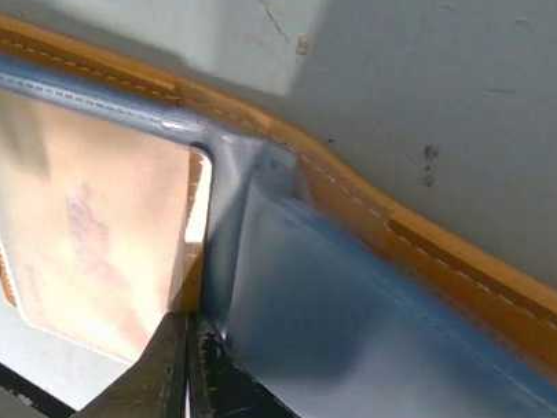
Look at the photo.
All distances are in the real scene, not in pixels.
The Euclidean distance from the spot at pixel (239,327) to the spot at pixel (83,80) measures 5.7 cm.
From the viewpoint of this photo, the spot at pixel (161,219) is 12.0 cm away.
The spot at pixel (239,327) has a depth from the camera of 11.8 cm.
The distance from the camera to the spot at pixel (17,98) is 11.1 cm.
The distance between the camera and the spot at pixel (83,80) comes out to 10.9 cm.
